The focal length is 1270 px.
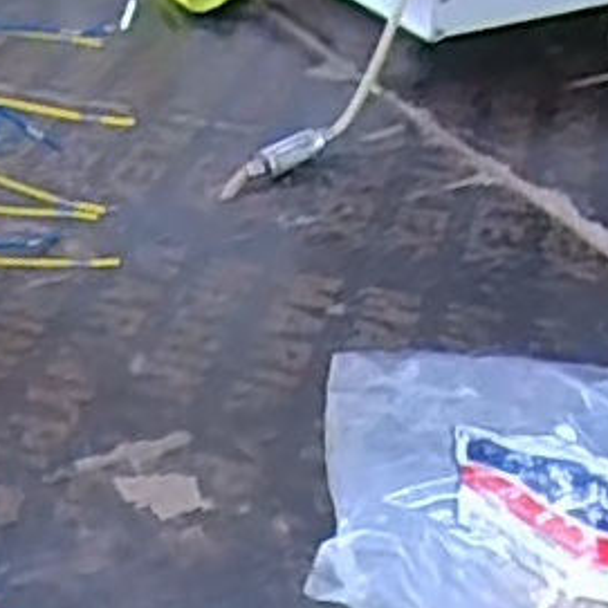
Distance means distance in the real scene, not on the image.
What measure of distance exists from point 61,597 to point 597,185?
48.2 centimetres

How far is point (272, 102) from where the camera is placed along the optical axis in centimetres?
92.3

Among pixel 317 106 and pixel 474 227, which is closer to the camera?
pixel 474 227

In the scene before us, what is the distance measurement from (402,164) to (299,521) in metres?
0.35

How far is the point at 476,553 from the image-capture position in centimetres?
46.7

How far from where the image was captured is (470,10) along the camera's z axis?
0.92 metres

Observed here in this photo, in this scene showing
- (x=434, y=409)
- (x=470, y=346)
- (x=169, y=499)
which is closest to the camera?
(x=169, y=499)

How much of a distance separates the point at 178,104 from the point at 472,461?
45.1 cm

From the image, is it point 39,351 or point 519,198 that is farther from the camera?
point 519,198

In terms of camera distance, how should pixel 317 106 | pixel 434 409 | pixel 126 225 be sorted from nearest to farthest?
pixel 434 409
pixel 126 225
pixel 317 106

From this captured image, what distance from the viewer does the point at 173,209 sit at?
77.4 centimetres

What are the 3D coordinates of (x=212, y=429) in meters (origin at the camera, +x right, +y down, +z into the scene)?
(-0.044, 0.060, 0.597)

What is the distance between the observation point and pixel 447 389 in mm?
629

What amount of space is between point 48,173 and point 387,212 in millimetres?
215

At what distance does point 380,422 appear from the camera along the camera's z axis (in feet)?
1.90

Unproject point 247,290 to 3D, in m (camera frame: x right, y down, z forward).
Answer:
(-0.031, -0.007, 0.708)

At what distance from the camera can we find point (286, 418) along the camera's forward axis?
1.987ft

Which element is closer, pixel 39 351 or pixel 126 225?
pixel 39 351

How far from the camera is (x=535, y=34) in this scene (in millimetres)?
1052

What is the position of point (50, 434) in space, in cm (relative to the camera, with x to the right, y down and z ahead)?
(-11.8, 6.1, 58.3)

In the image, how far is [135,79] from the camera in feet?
3.05

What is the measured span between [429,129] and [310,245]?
17.8 centimetres

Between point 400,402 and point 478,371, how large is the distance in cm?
4.8
